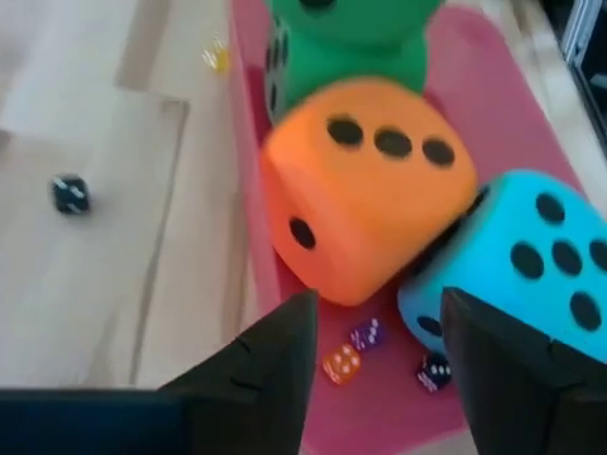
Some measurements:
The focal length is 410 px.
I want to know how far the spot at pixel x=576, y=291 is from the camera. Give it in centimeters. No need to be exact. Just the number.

16

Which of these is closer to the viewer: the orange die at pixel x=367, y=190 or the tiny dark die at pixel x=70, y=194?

orange die

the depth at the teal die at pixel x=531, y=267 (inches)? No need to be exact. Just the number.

6

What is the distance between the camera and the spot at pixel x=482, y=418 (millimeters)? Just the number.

78

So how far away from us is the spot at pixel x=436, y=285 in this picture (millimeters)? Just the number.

177

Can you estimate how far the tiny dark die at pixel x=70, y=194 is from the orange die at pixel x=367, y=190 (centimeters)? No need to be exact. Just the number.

14

